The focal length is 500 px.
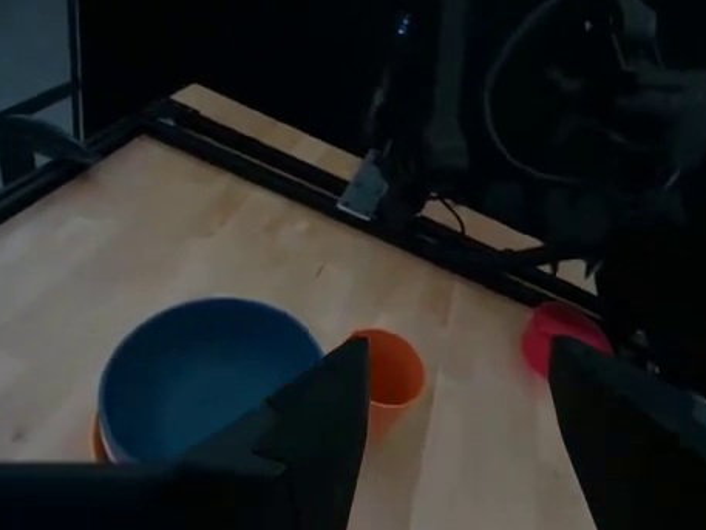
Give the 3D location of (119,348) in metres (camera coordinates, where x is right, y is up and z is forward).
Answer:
(-0.156, -0.056, 0.356)

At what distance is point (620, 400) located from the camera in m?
0.071

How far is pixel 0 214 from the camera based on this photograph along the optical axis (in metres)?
0.532

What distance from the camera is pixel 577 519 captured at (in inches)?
18.63

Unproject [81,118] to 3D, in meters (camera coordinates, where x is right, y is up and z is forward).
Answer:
(-0.893, 0.487, 1.766)

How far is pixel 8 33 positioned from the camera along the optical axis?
7.854 feet

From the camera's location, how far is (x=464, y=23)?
0.572 metres

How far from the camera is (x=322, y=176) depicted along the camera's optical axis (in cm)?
74.7

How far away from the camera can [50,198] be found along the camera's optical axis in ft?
1.892

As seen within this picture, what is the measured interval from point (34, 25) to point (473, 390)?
111.20 inches

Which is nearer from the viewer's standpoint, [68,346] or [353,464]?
[353,464]

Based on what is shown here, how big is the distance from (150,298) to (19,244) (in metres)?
0.134

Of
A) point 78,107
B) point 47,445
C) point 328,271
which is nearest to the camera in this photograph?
point 47,445

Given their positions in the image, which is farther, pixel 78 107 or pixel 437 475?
pixel 78 107

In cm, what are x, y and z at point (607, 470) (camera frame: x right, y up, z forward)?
(4.1, -3.3, 7.5)

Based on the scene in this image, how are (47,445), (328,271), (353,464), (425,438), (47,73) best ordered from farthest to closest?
(47,73), (328,271), (425,438), (47,445), (353,464)

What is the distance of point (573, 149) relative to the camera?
17.43 inches

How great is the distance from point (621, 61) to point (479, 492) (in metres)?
0.407

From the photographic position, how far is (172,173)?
668mm

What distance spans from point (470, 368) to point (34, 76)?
2381mm

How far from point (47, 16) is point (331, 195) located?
262.6cm

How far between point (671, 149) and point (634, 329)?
1.310 ft
